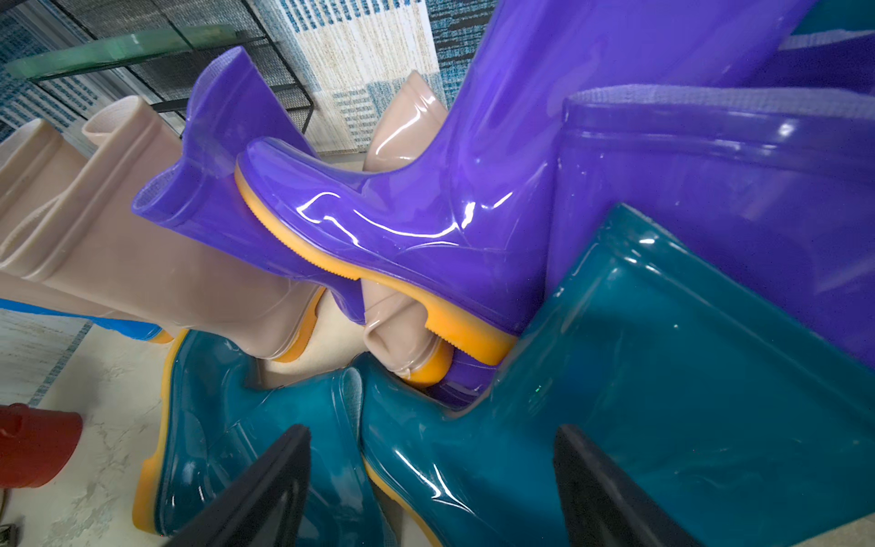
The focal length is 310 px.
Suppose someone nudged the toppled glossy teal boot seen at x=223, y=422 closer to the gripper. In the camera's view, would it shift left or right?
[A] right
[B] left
[A]
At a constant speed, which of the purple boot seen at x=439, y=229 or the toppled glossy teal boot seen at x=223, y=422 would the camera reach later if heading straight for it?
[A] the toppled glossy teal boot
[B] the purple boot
[A]
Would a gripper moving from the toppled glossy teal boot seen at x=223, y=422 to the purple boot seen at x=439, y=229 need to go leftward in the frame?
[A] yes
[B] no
[B]
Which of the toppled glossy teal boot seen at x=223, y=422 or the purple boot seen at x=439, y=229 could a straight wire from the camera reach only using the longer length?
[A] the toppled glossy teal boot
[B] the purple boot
[A]
